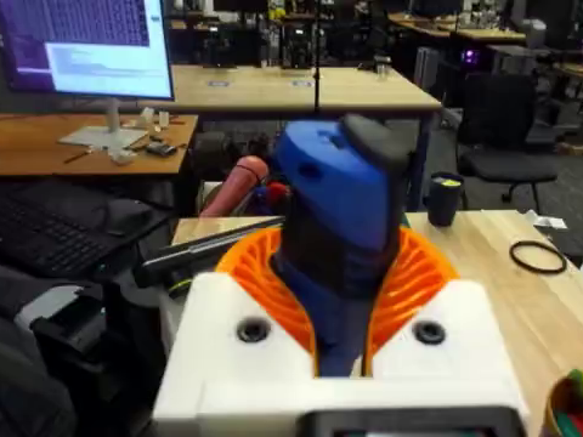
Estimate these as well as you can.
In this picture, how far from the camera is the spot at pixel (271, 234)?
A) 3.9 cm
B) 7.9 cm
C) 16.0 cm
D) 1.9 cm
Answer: C
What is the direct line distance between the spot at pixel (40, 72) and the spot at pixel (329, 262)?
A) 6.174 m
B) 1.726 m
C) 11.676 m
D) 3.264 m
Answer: B
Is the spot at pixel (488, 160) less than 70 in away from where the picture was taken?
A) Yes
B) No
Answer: B
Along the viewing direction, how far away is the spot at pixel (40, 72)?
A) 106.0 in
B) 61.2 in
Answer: B
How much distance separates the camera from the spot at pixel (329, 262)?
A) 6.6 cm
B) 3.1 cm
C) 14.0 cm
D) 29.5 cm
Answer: C
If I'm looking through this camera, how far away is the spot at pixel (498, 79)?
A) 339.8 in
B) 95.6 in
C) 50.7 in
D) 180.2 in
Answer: B
